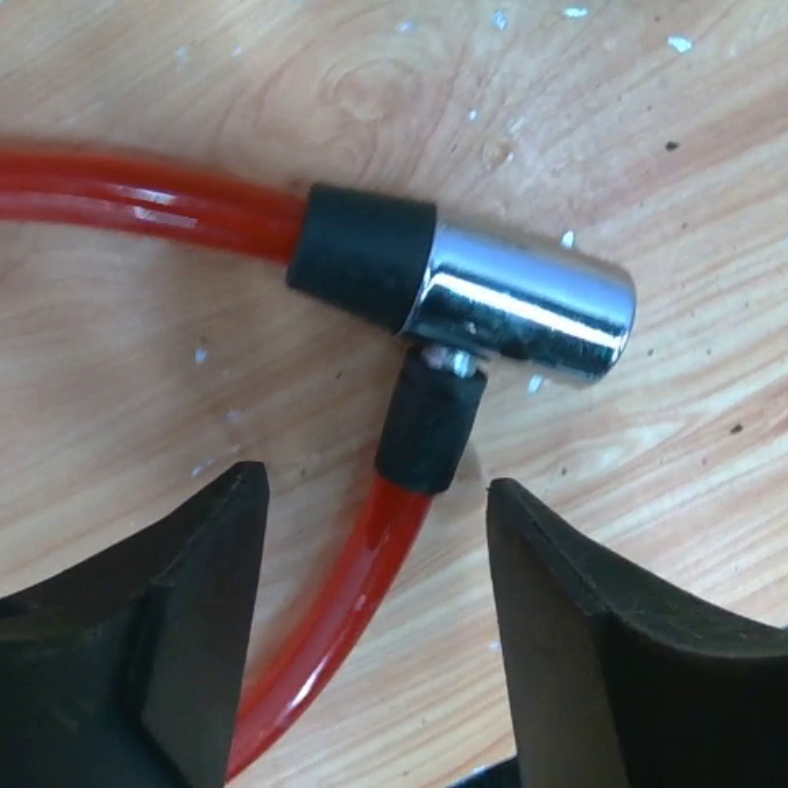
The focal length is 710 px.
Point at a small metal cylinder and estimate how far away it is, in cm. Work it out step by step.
Pixel: (517, 299)
Endpoints: (424, 274), (629, 329)
Size in the image = √((629 - 424)² + (329 - 274)²) = 212 px
Physical size ≈ 3.8 cm
Distance from the camera = focal length · physical size / size in the image = 710 · 3.8 / 212 = 12.7 cm
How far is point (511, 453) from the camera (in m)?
0.158
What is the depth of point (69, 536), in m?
0.155
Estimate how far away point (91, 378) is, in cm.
14.3
